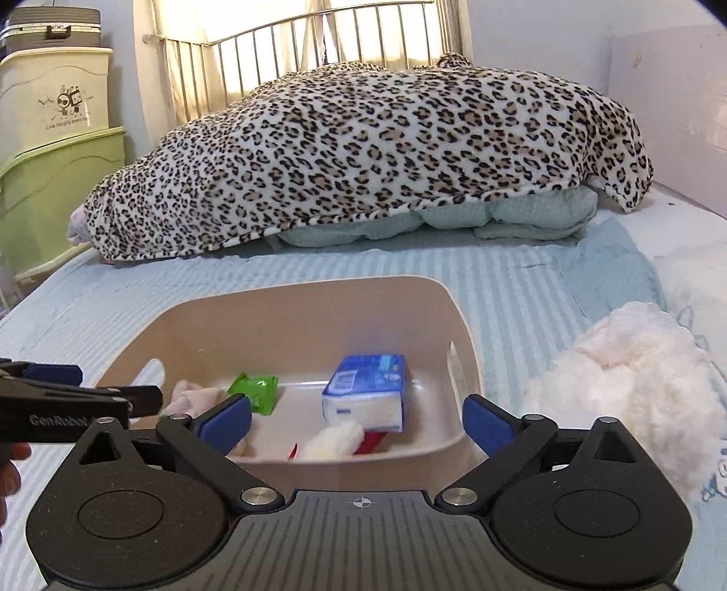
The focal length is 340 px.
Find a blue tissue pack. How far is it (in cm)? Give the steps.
Pixel: (367, 386)
Edge pixels: (323, 389), (404, 393)
Span in pixels = √((404 − 323)² + (393 − 389)²) = 81 px
Real span ≈ 6.7 cm
Distance = focal length × real span ÷ span in pixels = 340 × 6.7 ÷ 81 = 28.1 cm
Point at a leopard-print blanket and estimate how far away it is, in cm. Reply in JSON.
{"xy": [339, 142], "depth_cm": 55.7}
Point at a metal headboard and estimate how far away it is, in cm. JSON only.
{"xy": [200, 91], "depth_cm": 148.6}
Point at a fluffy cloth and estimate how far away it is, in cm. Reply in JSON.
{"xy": [637, 368], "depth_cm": 17.5}
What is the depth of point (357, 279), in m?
0.320
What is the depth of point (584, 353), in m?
0.233
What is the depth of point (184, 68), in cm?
129.5
